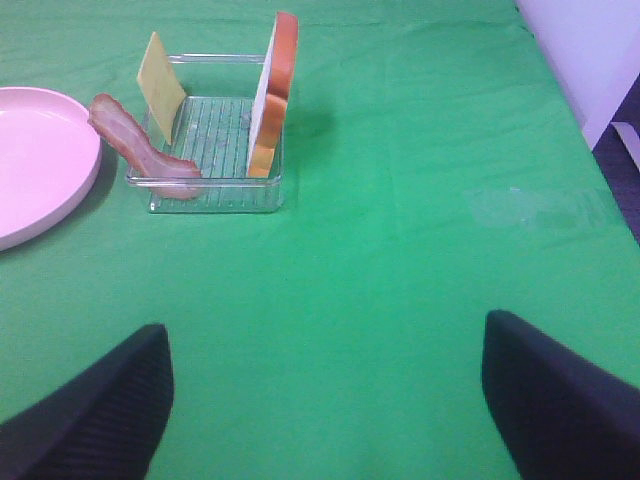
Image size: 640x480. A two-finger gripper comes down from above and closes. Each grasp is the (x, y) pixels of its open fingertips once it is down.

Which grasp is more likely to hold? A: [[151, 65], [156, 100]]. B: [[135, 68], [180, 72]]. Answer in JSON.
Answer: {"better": "B", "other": "finger_hits_object"}

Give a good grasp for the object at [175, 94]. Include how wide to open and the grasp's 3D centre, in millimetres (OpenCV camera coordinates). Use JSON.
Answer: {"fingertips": [[142, 108], [171, 54]], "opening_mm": 90, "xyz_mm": [-162, -142, 501]}

